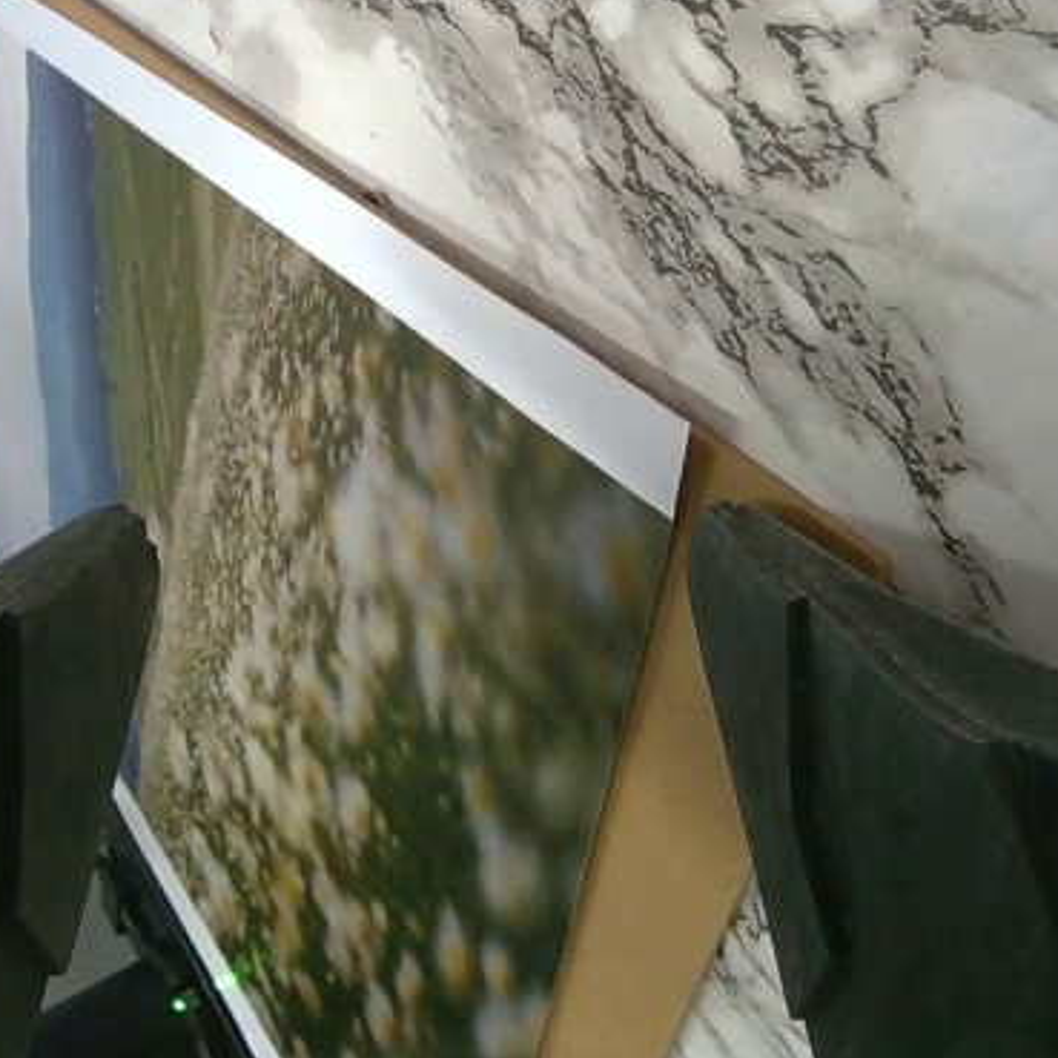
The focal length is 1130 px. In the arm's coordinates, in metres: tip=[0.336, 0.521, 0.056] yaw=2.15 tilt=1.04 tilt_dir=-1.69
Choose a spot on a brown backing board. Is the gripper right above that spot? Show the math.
Brown backing board: at (669, 864)
Where the gripper would land: (615, 471)
Gap right in the image ~ 0.014 m
Gap up in the image ~ -0.062 m
Image right, in the arm's axes = (cos(yaw), sin(yaw)) = (cos(2.15), sin(2.15)) = (-0.547, 0.837)
Image up, in the arm's axes = (-sin(yaw), cos(yaw)) = (-0.837, -0.547)
Move = gap right * image right + gap up * image up = 0.014 * (-0.547, 0.837) + (-0.062) * (-0.837, -0.547) = (0.044, 0.046) m
New position = tip + move = (0.336, 0.521) + (0.044, 0.046) = (0.380, 0.567) m
Distance to move = sqrt(0.044**2 + 0.046**2) = 0.064 m
Lined up (within 0.02 m)? 0.064 >= 0.02, so no
